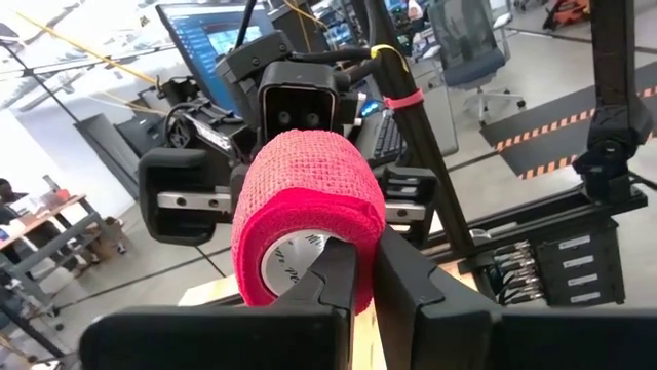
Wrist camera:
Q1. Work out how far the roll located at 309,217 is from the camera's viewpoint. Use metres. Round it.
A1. 0.09 metres, roughly.

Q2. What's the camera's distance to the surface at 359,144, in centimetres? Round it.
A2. About 116 centimetres.

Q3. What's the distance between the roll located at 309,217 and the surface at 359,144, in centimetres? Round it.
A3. Approximately 108 centimetres.

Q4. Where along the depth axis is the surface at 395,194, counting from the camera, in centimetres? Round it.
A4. Its depth is about 22 centimetres.

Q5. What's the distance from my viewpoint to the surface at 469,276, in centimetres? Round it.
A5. 56 centimetres, roughly.

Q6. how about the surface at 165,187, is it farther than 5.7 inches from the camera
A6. Yes

